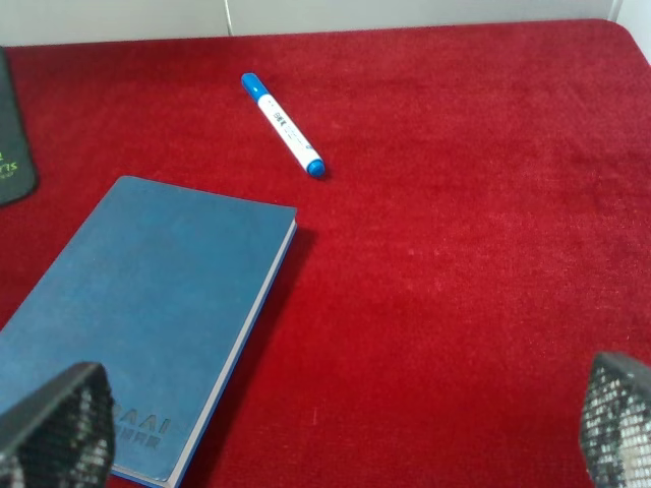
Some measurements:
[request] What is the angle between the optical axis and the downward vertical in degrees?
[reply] 40
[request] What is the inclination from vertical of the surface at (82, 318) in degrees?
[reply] 88
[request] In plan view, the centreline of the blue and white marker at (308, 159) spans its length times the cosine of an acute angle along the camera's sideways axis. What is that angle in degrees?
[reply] 62
